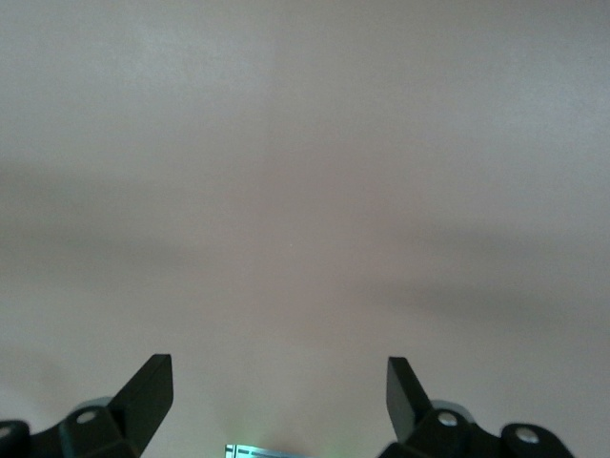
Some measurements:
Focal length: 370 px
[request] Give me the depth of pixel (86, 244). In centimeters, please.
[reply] 55.8
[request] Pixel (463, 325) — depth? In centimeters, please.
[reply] 54.5
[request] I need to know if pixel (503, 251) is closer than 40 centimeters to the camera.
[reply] No
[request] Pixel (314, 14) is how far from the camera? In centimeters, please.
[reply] 45.1
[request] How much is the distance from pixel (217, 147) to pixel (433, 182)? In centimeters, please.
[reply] 29.6
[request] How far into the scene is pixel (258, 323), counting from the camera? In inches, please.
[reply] 22.5
